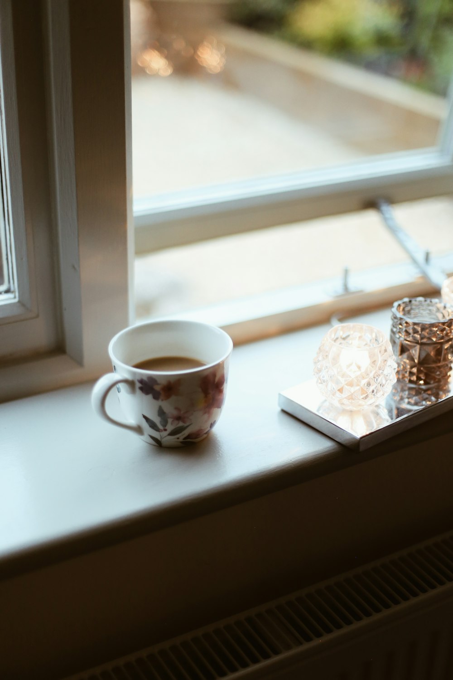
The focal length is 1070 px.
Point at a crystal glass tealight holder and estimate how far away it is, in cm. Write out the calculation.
Pixel: (354, 366)
Endpoints: (354, 410), (356, 323)
Size in pixels = √((356 − 354)² + (410 − 323)²) = 87 px
Actual size ≈ 7.2 cm
Distance = focal length × actual size / size in pixels = 1070 × 7.2 / 87 = 88.6 cm
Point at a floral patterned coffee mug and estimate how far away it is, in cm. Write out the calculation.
Pixel: (168, 389)
Endpoints: (108, 421), (230, 338)
Size in pixels = √((230 − 108)² + (421 − 338)²) = 148 px
Actual size ≈ 11.8 cm
Distance = focal length × actual size / size in pixels = 1070 × 11.8 / 148 = 85.3 cm
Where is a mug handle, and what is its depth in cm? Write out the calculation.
Pixel: (103, 397)
Endpoints: (101, 377), (124, 429)
Size in pixels = √((124 − 101)² + (429 − 377)²) = 57 px
Actual size ≈ 4.4 cm
Distance = focal length × actual size / size in pixels = 1070 × 4.4 / 57 = 82.6 cm
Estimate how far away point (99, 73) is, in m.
0.84
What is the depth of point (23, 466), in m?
0.84
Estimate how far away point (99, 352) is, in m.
0.95
